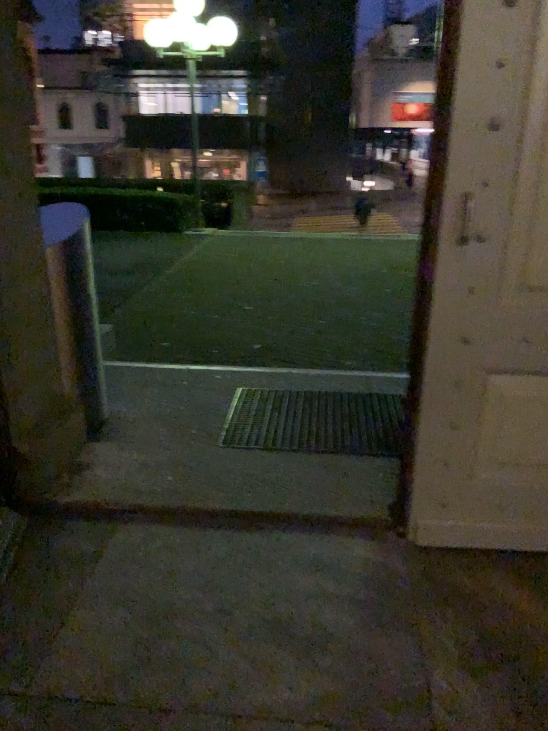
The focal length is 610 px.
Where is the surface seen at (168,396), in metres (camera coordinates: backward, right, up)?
(-3.34, -0.57, -0.22)

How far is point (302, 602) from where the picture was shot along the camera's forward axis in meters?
1.87

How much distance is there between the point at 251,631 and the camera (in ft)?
5.77

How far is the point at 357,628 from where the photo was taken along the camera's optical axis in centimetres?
178

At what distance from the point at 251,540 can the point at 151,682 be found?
0.64m

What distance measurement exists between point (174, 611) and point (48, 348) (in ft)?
3.65

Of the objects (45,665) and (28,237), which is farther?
(28,237)

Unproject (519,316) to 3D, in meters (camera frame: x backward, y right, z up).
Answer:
(-1.83, 0.74, 0.12)

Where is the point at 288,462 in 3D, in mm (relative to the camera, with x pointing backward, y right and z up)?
(-2648, 67, -457)

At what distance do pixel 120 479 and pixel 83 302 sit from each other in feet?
2.60

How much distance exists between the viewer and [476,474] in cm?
201

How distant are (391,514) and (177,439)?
1089mm

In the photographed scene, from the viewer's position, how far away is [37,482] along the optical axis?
2.35 m

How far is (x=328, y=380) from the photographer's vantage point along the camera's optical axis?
3.59 meters

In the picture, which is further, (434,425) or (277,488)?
(277,488)

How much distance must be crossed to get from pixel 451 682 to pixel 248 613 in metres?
0.59

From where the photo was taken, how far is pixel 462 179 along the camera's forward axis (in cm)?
172

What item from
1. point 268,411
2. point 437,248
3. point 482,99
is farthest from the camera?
point 268,411

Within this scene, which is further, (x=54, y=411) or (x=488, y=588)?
(x=54, y=411)

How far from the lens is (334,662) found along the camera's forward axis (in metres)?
1.66

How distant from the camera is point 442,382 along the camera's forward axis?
193 centimetres

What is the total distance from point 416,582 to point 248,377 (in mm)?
1928

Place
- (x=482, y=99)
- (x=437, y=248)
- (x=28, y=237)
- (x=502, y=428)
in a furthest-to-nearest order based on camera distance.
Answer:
(x=28, y=237) → (x=502, y=428) → (x=437, y=248) → (x=482, y=99)
